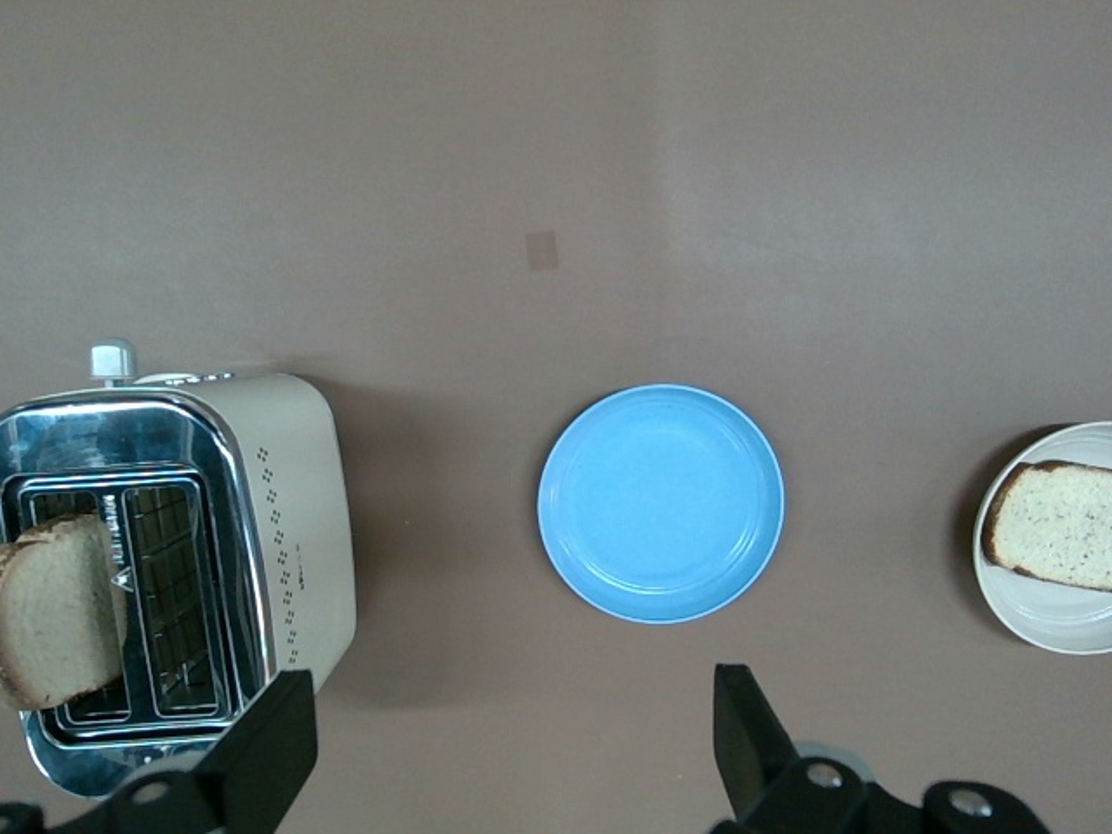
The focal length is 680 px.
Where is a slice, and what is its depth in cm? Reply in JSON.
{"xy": [61, 608], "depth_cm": 37.3}
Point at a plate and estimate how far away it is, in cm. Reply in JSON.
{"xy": [1038, 622], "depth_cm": 57.1}
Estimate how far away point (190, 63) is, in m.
0.52
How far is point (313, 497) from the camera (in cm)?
47.7
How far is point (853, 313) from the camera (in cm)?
54.6
